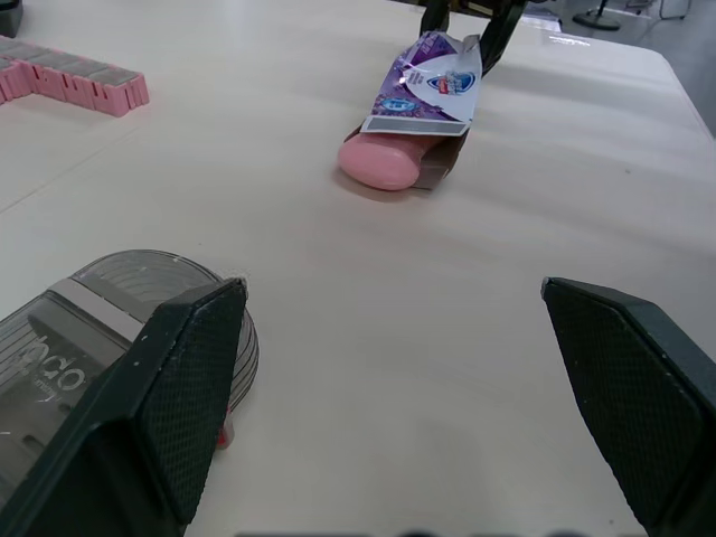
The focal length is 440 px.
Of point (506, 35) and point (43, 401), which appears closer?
point (43, 401)

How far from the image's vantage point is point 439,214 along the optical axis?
241 mm

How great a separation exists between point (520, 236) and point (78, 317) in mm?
200

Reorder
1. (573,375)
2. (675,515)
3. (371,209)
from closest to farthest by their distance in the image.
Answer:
(675,515) < (573,375) < (371,209)

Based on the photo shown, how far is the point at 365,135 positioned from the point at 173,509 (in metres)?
0.218

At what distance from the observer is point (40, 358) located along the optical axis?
0.384ft

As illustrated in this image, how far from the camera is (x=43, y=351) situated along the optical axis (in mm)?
118

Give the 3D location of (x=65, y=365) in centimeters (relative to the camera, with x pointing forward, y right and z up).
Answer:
(11.7, -7.9, -2.6)

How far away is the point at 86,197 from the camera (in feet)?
0.732

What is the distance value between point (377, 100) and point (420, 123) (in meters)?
0.038

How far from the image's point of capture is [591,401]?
0.082 m

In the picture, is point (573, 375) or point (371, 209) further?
point (371, 209)

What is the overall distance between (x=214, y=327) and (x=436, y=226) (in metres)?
0.170

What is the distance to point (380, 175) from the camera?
242 mm

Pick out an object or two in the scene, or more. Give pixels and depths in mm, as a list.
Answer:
- pink soap bar (384,162): 241 mm

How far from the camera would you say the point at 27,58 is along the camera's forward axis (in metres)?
0.294

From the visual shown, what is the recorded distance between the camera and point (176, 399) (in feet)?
0.211

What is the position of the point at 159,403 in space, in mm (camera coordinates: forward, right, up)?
(60, -28, -19)
